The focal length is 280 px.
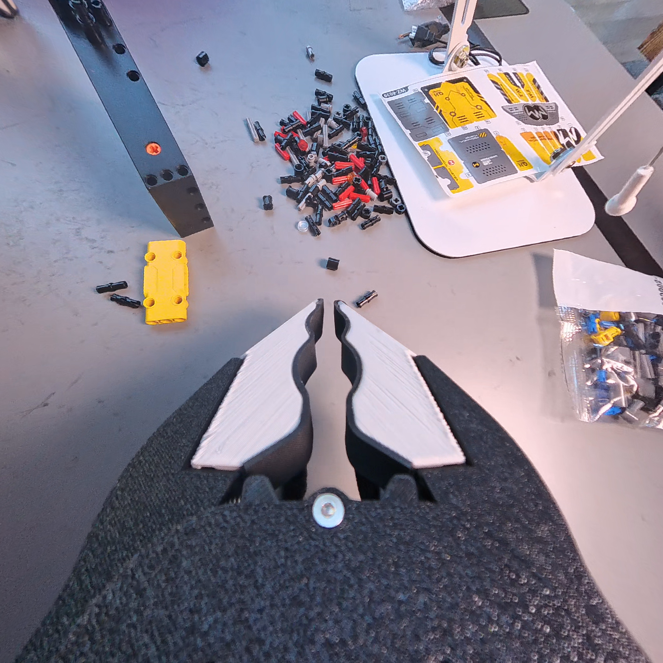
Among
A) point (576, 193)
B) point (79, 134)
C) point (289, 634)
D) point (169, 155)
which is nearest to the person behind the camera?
point (289, 634)

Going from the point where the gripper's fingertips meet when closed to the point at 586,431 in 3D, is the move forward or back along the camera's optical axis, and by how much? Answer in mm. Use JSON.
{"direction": "forward", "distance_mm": 34}

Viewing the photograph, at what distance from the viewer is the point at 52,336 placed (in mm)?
167

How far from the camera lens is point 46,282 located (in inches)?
6.91

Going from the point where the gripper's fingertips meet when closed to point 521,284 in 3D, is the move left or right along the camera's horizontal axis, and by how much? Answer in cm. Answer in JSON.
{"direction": "right", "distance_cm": 14.7}

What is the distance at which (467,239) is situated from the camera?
219 mm

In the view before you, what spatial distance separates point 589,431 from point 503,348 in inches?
2.97

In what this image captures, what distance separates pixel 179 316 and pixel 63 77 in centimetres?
23.6

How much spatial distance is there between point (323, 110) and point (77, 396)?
0.278 m

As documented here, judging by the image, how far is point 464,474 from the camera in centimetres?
6.2

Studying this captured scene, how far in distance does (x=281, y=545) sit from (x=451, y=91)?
13.71 inches

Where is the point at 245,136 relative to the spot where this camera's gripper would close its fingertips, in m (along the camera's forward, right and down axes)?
(0.076, -0.071, -0.146)

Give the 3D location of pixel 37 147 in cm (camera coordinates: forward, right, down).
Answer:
(20.3, -21.5, -13.5)

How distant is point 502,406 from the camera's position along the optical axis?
0.185 metres

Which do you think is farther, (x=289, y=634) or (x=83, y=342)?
(x=83, y=342)

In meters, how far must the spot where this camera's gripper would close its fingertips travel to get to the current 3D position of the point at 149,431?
0.126

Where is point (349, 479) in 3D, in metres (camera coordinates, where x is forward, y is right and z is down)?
(0.162, 0.011, 0.086)

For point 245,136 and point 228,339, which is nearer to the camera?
point 228,339

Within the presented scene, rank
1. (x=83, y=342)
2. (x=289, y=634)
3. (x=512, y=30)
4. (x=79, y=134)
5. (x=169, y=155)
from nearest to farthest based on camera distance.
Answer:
(x=289, y=634), (x=169, y=155), (x=83, y=342), (x=79, y=134), (x=512, y=30)

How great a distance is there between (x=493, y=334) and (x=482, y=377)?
3.5 cm

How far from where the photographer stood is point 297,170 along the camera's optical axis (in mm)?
214

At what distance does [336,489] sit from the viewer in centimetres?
15.8

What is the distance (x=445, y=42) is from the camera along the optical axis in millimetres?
274

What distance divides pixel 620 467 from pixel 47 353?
364mm

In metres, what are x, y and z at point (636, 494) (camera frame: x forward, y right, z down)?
(0.177, 0.195, 0.104)

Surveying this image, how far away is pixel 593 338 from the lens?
19.3cm

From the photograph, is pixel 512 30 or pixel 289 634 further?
pixel 512 30
